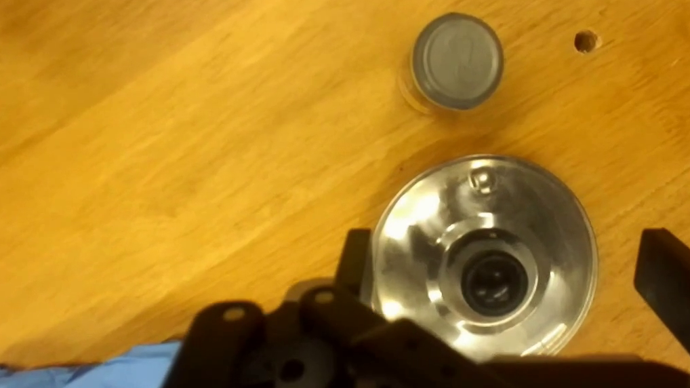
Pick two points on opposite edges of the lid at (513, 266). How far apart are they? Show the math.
Real size ≈ 9.3 cm
Edge pixels: (388, 207), (590, 302)
Apparent size = sqrt((590 - 388)^2 + (302 - 207)^2) = 223 px
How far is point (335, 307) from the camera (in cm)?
11.0
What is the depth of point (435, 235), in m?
0.196
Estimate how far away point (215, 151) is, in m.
0.201
